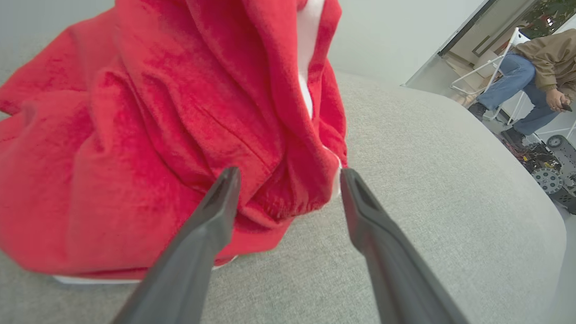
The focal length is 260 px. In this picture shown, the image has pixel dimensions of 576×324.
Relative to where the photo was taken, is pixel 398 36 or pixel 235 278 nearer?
pixel 235 278

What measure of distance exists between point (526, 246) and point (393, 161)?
0.261 metres

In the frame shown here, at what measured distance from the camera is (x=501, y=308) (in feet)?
0.885

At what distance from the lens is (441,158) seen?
0.422 metres

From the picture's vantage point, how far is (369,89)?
0.458 metres

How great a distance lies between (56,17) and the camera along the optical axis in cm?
42.6

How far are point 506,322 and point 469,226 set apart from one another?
0.109 metres

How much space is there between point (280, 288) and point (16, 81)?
0.198m

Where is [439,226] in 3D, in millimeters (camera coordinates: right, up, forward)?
(175, -75, 300)

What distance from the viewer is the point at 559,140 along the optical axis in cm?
211.4

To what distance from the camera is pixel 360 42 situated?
781 millimetres

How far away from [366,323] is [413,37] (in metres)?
0.934

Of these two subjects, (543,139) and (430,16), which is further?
(543,139)

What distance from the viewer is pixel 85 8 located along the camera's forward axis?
0.435m

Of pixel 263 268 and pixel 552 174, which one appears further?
pixel 552 174

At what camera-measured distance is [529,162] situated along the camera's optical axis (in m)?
2.262

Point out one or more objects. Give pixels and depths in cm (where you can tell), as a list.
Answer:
- clothes (129, 148)
- seat (416, 202): 30.5 cm

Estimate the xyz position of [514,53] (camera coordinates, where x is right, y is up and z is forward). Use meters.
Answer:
(1.962, 0.938, 2.161)
